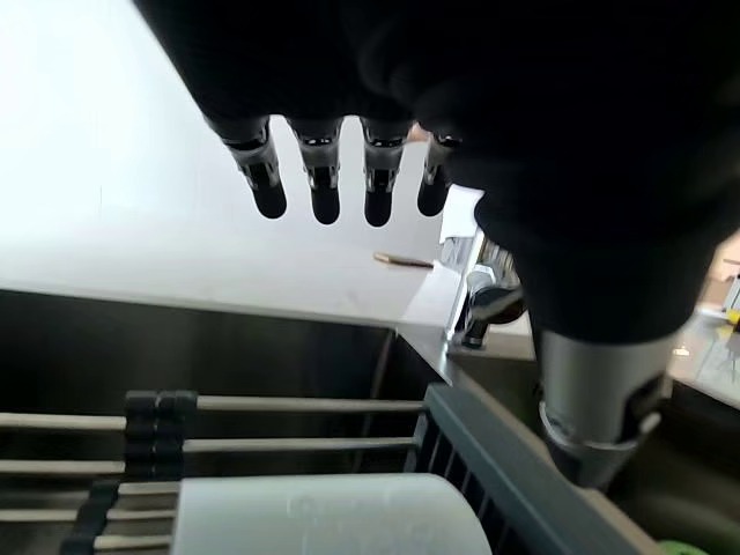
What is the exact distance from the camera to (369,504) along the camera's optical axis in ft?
0.462

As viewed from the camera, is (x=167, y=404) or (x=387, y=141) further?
(x=167, y=404)

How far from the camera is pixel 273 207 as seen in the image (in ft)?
0.586

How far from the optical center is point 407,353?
33.0 cm

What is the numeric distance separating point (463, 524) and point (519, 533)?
35 mm

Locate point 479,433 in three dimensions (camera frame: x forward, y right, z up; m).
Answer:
(0.207, 0.060, -0.078)

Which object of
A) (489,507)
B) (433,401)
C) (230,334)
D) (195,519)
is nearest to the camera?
(195,519)

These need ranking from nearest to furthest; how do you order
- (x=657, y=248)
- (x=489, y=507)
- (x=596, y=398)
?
(x=657, y=248), (x=596, y=398), (x=489, y=507)

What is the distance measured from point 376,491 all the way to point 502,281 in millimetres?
232

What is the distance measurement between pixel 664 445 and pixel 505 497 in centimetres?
35.3

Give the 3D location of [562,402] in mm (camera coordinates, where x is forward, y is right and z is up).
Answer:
(75, 39, -22)

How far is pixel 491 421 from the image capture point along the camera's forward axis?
0.219m

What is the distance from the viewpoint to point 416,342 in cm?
33.3

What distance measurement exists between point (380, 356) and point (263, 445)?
0.142 metres

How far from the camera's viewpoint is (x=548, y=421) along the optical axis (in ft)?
0.266

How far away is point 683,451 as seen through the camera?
1.255 feet

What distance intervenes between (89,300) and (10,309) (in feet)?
0.168

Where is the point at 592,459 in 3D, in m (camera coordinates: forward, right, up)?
(0.078, 0.047, -0.035)

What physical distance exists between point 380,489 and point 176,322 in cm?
23.0

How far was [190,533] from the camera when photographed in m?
0.117

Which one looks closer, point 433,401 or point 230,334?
point 433,401

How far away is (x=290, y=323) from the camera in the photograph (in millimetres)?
324

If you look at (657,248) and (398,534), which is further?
(398,534)
